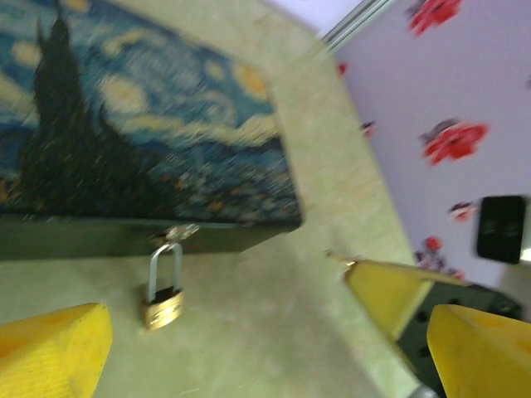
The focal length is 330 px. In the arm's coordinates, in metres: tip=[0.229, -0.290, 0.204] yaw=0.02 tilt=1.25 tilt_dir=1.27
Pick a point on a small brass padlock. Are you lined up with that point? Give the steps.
Small brass padlock: at (163, 304)
Going straight down, the gripper lands at: (74, 364)
Error right in the picture ≈ 0.040 m
Error up in the picture ≈ 0.043 m
Picture right, in the arm's axes = (cos(yaw), sin(yaw)) = (cos(0.02), sin(0.02)) = (1.000, 0.020)
Picture up, in the arm's axes = (-sin(yaw), cos(yaw)) = (-0.020, 1.000)
Move = error right · picture right + error up · picture up = 0.040 · (1.000, 0.020) + 0.043 · (-0.020, 1.000) = (0.039, 0.044) m
Goal = tip + move = (0.229, -0.290) + (0.039, 0.044) = (0.268, -0.246) m
Length of the move = √(0.039² + 0.044²) = 0.059 m
Lined up (within 0.02 m)? 0.059 ≥ 0.02, so no
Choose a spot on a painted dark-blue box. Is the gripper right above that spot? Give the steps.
Painted dark-blue box: at (141, 149)
Going straight down, the gripper lands at: (74, 364)
Error right in the picture ≈ -0.023 m (measured in the arm's xy plane; from this camera angle, the point appears right of the landing spot)
Error up in the picture ≈ 0.114 m
Picture right, in the arm's axes = (cos(yaw), sin(yaw)) = (cos(0.02), sin(0.02)) = (1.000, 0.020)
Picture up, in the arm's axes = (-sin(yaw), cos(yaw)) = (-0.020, 1.000)
Move = error right · picture right + error up · picture up = -0.023 · (1.000, 0.020) + 0.114 · (-0.020, 1.000) = (-0.025, 0.114) m
Goal = tip + move = (0.229, -0.290) + (-0.025, 0.114) = (0.204, -0.176) m
Length of the move = √((-0.025)² + 0.114²) = 0.117 m
Lined up (within 0.02 m)? 0.117 ≥ 0.02, so no
